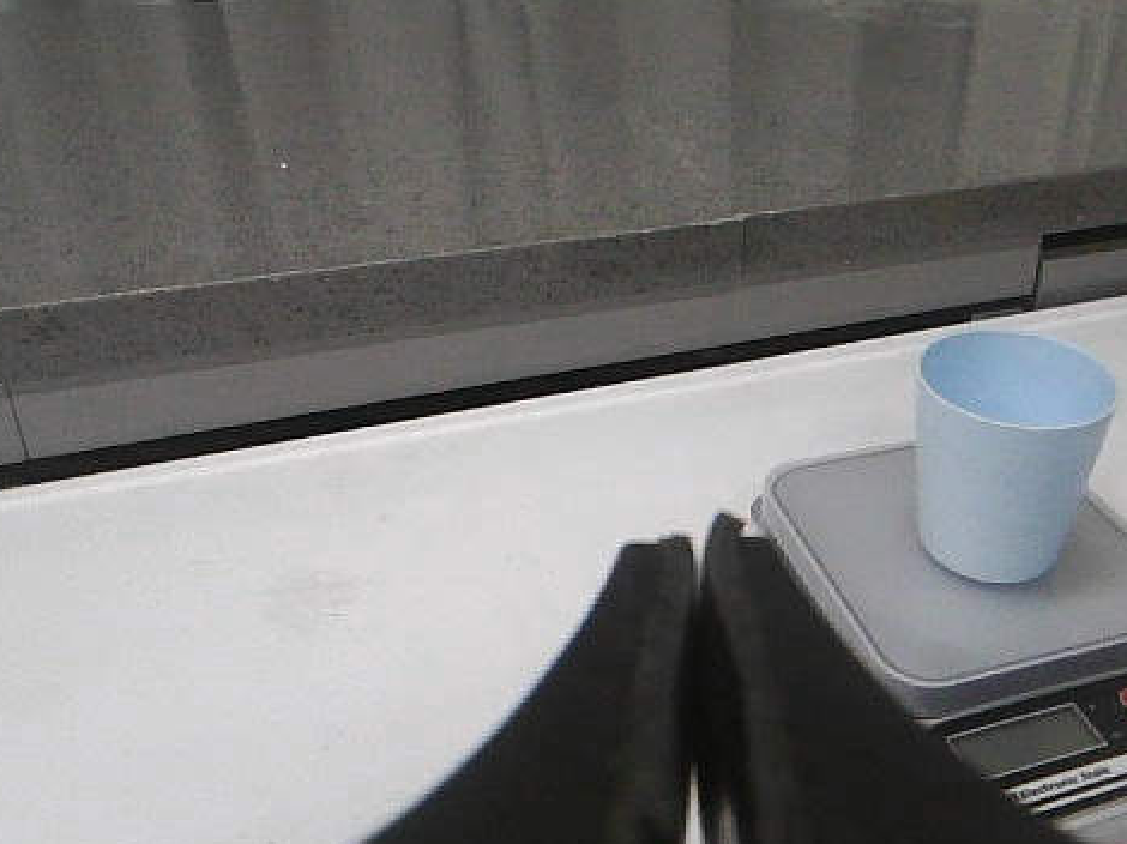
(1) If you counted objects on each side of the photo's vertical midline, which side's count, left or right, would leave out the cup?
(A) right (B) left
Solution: B
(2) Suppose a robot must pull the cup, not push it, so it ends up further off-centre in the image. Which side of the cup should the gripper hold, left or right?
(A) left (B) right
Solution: B
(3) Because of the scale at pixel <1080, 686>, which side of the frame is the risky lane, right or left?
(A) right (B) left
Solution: A
